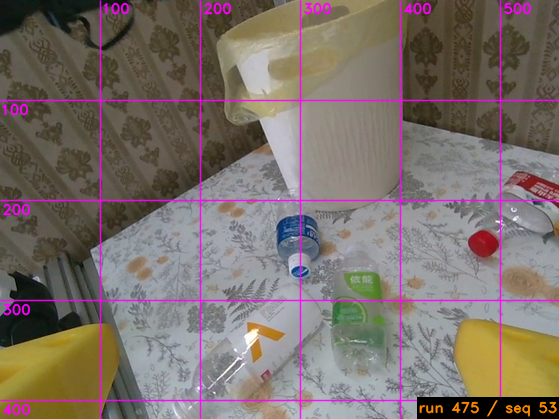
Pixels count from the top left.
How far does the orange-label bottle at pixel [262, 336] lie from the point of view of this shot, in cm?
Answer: 36.8 cm
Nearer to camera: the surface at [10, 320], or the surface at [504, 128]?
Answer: The surface at [10, 320]
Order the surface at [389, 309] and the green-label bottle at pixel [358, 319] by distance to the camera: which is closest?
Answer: The green-label bottle at pixel [358, 319]
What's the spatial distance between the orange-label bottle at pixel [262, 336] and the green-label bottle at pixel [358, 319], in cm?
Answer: 10.5 cm
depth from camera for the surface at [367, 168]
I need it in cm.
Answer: 53.4 cm
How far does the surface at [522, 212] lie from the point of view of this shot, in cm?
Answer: 43.9 cm
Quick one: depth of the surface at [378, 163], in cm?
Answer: 53.8 cm
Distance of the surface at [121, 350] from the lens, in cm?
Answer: 49.0 cm
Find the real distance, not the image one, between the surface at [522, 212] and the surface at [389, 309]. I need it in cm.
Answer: 21.7 cm
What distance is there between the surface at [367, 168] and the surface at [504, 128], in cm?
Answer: 29.5 cm
